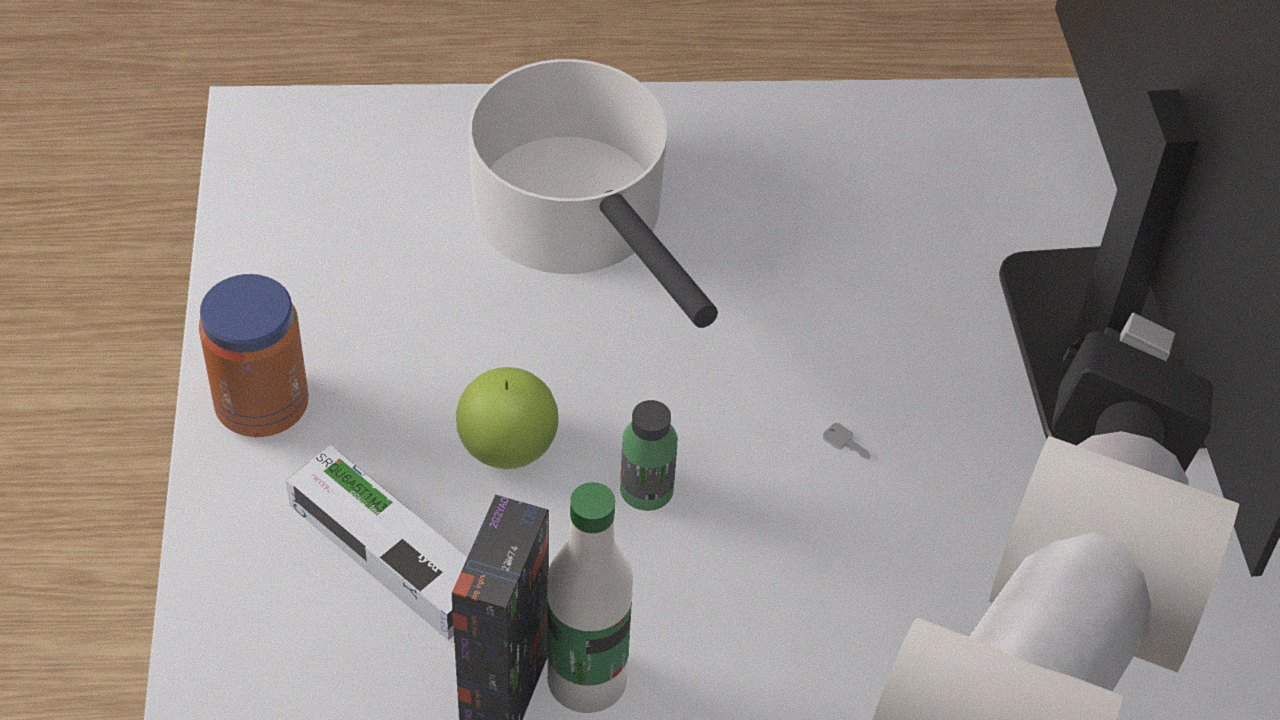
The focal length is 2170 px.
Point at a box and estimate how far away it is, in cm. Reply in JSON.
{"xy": [379, 535], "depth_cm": 165.3}
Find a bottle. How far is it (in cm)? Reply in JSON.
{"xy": [589, 607], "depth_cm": 149.4}
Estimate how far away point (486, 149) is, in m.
1.919
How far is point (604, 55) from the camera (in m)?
3.118
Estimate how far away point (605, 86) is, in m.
1.915
